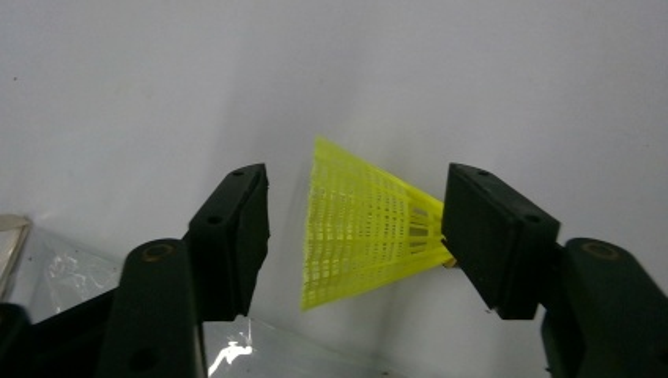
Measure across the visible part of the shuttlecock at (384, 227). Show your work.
Physical size ~ 4.3 cm
Edge pixels: (305, 223), (441, 231)
Apparent size = sqrt((441 - 305)**2 + (231 - 223)**2) = 136 px
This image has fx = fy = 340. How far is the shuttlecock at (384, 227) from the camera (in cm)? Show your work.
Depth = focal length * physical size / apparent size = 340 * 4.3 / 136 = 10.8 cm
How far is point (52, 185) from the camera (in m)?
0.190
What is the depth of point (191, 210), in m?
0.173
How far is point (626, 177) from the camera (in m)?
0.139
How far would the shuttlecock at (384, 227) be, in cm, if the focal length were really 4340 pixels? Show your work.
Depth = focal length * physical size / apparent size = 4340 * 4.3 / 136 = 137.2 cm
